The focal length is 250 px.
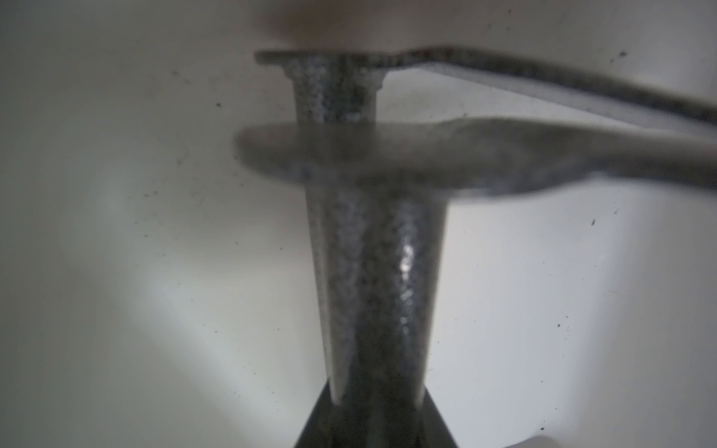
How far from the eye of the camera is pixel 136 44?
0.071 meters

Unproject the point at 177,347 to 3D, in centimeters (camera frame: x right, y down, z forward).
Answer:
(-9.6, 5.6, 12.8)

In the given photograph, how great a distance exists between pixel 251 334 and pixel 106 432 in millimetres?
123

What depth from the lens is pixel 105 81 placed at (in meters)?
0.074

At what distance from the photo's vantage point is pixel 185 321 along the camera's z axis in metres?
0.120

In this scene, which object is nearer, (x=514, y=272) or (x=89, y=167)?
(x=89, y=167)

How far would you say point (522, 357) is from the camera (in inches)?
6.65

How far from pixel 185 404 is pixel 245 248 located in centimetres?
11.8

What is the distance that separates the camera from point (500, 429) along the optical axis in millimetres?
217

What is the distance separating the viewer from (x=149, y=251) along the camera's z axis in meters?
0.100

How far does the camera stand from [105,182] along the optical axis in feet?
0.286

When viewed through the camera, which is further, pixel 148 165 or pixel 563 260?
pixel 563 260

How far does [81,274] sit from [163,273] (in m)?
0.030

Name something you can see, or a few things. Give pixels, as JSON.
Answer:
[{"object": "small hoe", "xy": [372, 272]}]

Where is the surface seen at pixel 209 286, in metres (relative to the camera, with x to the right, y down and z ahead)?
(-0.069, 0.023, 0.112)

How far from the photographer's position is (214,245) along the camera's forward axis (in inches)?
4.02

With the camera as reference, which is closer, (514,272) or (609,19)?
(609,19)
